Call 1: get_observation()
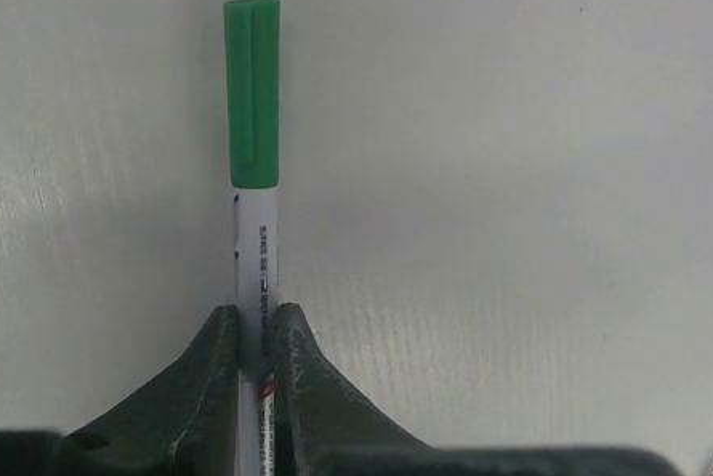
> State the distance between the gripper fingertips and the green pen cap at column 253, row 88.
~5.4 cm
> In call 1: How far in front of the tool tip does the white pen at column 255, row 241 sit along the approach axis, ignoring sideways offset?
~0.6 cm
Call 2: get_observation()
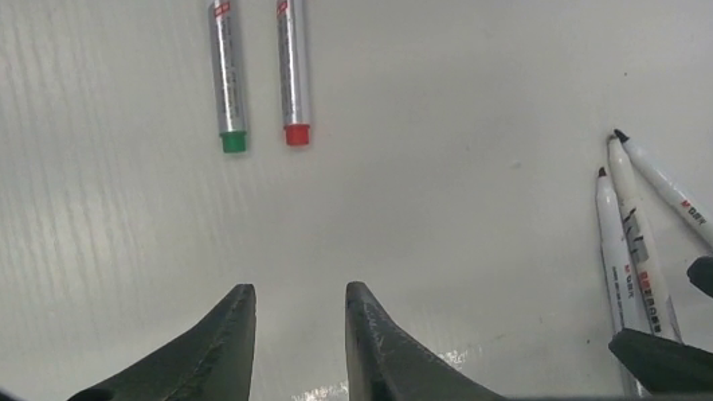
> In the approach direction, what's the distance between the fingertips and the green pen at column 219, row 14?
~10.2 cm
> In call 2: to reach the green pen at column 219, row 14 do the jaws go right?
No
